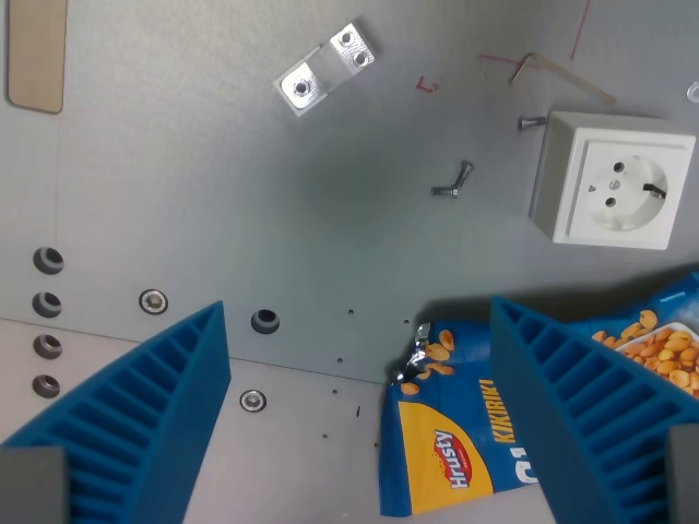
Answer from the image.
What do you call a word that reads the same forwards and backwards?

A palindrome

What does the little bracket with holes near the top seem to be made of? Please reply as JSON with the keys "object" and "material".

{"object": "bracket", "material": "shiny metal"}

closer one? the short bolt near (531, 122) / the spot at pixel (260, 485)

The short bolt near (531, 122)

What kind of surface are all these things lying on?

A grey metal-looking surface with holes

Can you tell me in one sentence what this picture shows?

A robot gripper with blue ribbed fingers hovers over a grey surface holding a white power socket, a blue and yellow snack bag, a shiny bracket and a few small metal parts.

